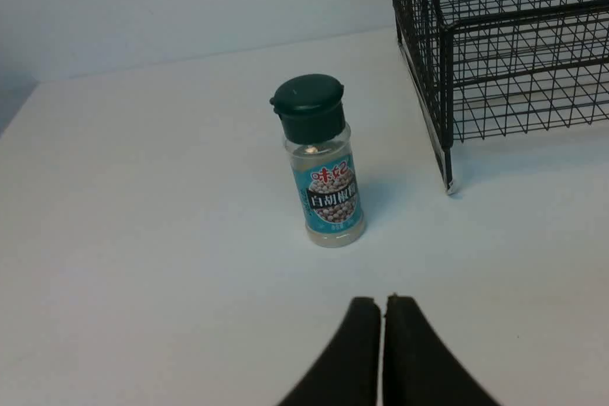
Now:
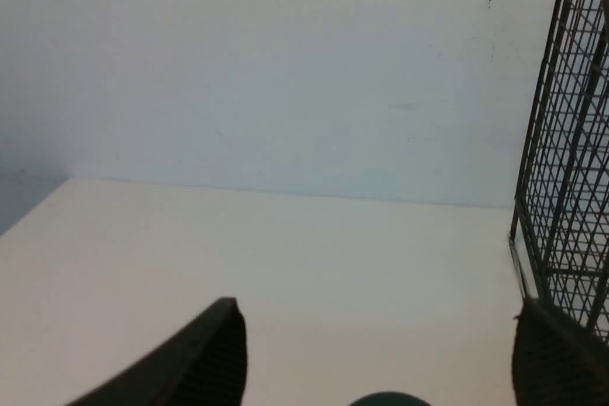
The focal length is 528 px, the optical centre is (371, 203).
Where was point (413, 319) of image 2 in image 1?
hidden
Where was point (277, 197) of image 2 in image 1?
[210, 60]
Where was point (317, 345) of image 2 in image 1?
[266, 134]
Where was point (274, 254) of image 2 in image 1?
[220, 94]
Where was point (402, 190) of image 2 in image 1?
[308, 29]
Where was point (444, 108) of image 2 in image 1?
out of view
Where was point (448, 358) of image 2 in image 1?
[359, 119]
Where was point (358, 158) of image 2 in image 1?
[265, 10]
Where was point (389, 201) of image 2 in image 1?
[301, 42]
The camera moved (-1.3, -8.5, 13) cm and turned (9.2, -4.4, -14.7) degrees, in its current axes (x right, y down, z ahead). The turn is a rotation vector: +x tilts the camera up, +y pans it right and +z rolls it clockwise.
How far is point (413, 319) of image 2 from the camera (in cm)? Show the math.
In image 1: hidden, so can't triangulate
Estimated depth: about 33.2 cm
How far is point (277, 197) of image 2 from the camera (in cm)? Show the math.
In image 1: (210, 60)
Lens distortion: small
Without the rotation = (210, 60) rotated by (-9.2, 4.4, 14.7) degrees = (286, 120)
Disparity in y = 120 - 197 = -77 px
Pixels from centre = 120 - 203 = -83 px
Depth = (focal length * move down - pixels from centre * move ahead) / disparity = (528 * (-8.5) - (-83) * 13) / (-77) = (-4488 - (-1079)) / (-77) = -3409 / (-77) = 44.3 cm
